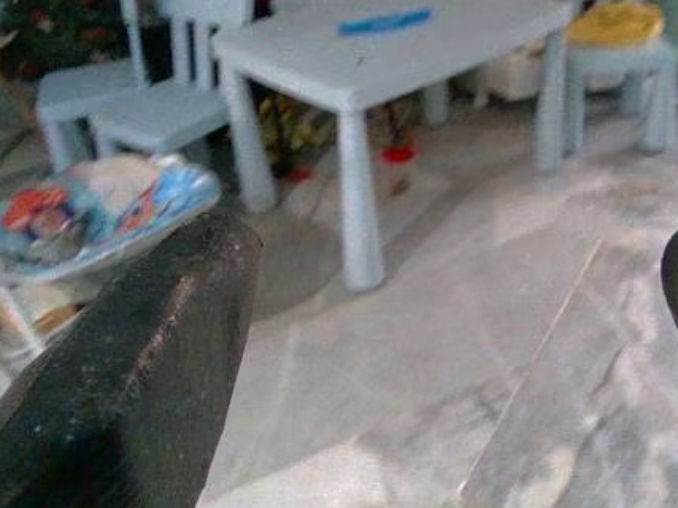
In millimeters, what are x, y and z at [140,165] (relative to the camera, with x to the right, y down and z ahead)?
(-398, -181, 1338)

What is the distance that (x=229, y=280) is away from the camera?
8.7cm

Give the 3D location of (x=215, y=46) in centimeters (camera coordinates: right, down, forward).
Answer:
(-27.1, -45.8, 142.1)

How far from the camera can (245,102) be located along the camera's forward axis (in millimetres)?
1486

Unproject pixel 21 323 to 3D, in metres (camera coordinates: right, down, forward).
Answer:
(-0.490, 0.104, 1.065)

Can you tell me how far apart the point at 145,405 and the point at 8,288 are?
1.119 metres

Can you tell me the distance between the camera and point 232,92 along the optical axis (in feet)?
4.838

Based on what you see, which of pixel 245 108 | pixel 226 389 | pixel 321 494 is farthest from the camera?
pixel 245 108

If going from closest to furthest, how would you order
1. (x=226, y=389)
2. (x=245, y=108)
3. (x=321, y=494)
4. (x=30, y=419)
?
1. (x=30, y=419)
2. (x=226, y=389)
3. (x=321, y=494)
4. (x=245, y=108)

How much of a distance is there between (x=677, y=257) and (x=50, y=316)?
4.701 ft

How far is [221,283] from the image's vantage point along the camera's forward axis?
0.085 m

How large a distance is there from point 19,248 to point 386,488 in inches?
33.06

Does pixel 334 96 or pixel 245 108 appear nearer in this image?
pixel 334 96

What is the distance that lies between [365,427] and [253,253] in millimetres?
1055

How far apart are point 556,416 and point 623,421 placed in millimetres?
110

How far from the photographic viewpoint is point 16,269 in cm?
105.1

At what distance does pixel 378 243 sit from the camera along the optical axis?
4.339 feet

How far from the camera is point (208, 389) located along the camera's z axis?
3.25 inches

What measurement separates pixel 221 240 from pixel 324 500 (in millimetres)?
1006

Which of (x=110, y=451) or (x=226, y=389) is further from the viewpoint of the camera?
(x=226, y=389)

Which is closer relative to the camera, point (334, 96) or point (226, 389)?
point (226, 389)

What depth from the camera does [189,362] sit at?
0.075 meters

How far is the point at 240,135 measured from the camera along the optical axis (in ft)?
5.025
